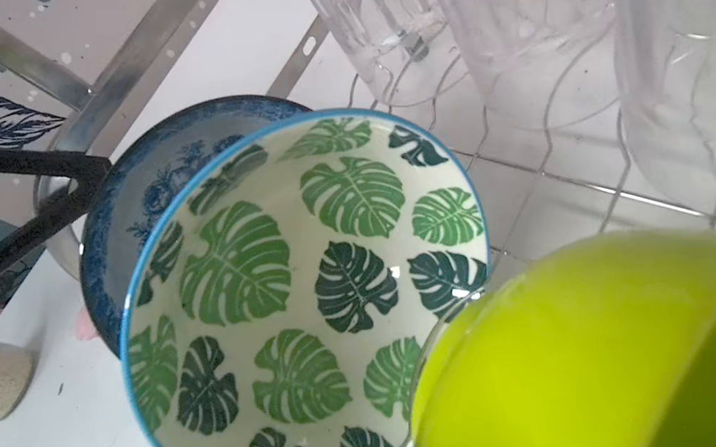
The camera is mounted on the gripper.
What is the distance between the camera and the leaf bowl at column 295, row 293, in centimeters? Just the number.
20.1

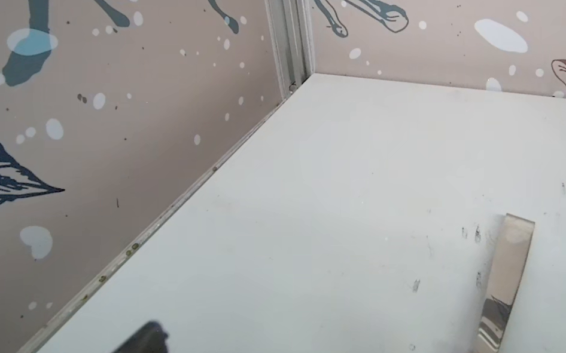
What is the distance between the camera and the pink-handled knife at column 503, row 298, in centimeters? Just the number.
22.4

